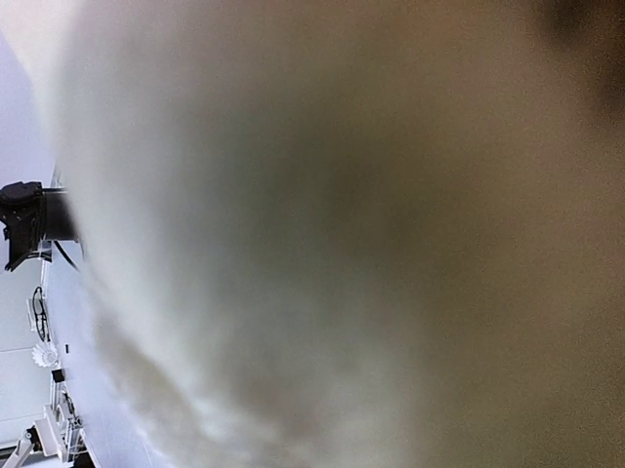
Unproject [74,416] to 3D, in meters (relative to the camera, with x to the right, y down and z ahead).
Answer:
(-0.525, 0.415, 0.559)

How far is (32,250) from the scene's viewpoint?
12.16 inches

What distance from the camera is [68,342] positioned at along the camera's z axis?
513 mm

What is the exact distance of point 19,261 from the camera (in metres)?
0.29

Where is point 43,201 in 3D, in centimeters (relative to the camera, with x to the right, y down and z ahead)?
(-31.3, -4.0, 31.5)

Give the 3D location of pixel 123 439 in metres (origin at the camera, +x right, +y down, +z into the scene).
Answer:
(-0.264, 0.297, 0.374)

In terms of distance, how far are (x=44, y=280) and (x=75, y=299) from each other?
325 millimetres

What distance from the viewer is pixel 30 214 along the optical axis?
0.955 ft

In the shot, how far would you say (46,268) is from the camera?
0.62 m

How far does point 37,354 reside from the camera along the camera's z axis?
614 mm

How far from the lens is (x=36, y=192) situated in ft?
0.99

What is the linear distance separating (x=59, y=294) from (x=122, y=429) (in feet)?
1.07

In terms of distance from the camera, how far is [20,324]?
690mm

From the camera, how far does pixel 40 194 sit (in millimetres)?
308
